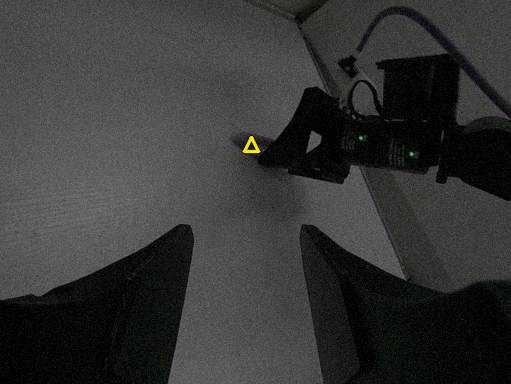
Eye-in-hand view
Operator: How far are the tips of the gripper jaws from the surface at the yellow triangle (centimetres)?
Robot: Approximately 31.6 cm.
